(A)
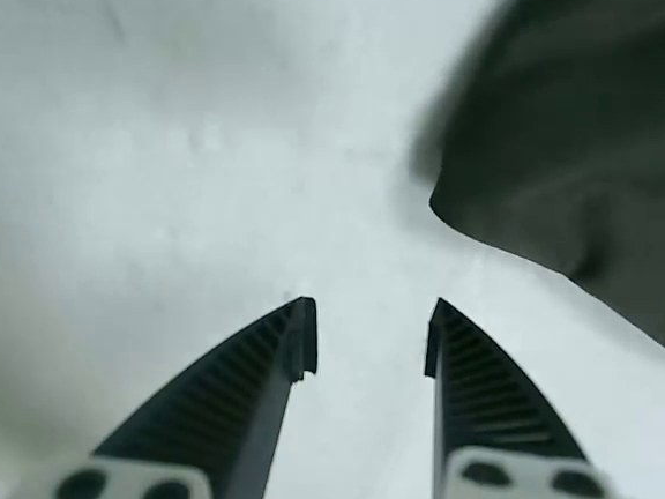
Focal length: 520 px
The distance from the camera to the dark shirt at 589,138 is 17.4 centimetres.
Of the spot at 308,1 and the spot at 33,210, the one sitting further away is the spot at 33,210.
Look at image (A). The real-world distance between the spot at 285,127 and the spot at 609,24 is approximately 11.0 centimetres.
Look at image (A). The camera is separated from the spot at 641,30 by 16.8 centimetres.
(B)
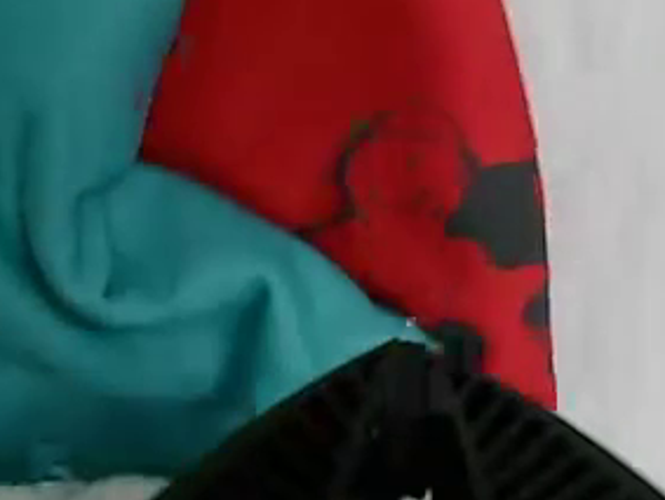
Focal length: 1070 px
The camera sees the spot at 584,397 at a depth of 23.0 centimetres.
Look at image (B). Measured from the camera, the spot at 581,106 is 21.2 centimetres away.
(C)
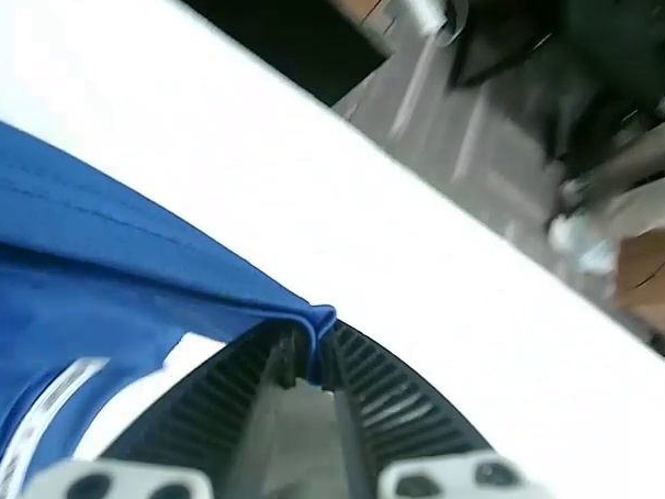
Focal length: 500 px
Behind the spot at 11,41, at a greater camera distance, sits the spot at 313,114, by 8.9 centimetres.
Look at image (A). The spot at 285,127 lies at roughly 18.3 centimetres from the camera.
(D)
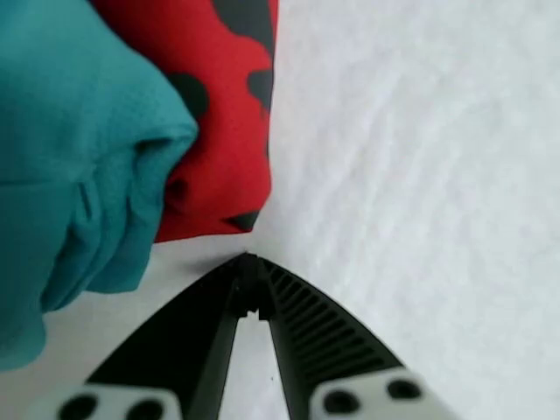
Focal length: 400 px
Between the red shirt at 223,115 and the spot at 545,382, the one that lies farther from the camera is the spot at 545,382.
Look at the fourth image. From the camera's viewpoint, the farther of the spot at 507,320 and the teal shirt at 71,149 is the spot at 507,320.
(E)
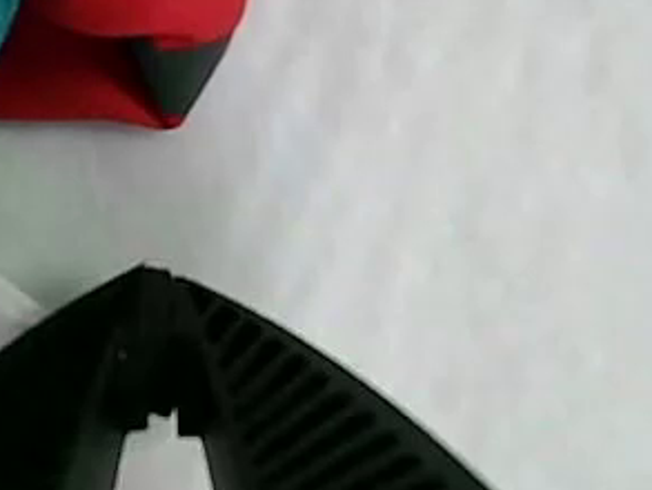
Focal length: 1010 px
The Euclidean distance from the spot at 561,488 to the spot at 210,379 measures 9.1 centimetres.
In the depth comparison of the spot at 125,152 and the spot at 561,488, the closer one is the spot at 125,152.
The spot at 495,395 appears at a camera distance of 17.3 centimetres.
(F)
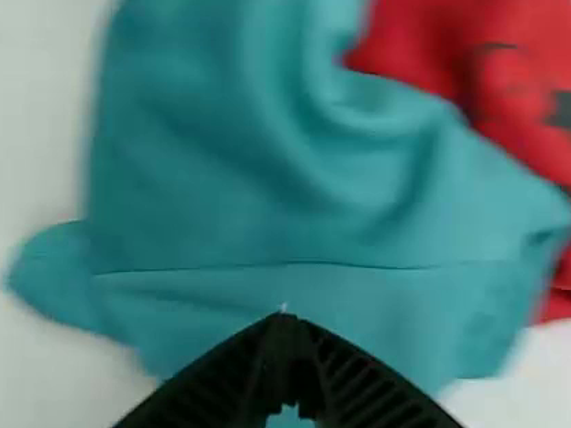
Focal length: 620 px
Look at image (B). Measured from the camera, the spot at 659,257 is 22.0 centimetres away.
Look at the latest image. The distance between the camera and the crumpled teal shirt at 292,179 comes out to 19.5 centimetres.
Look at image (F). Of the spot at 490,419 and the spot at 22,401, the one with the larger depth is the spot at 22,401.
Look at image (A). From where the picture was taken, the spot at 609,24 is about 16.8 centimetres away.
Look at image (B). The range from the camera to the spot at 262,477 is 10.7 centimetres.
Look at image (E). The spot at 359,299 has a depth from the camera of 16.1 centimetres.
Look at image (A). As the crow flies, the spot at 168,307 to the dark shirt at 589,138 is 16.7 centimetres.
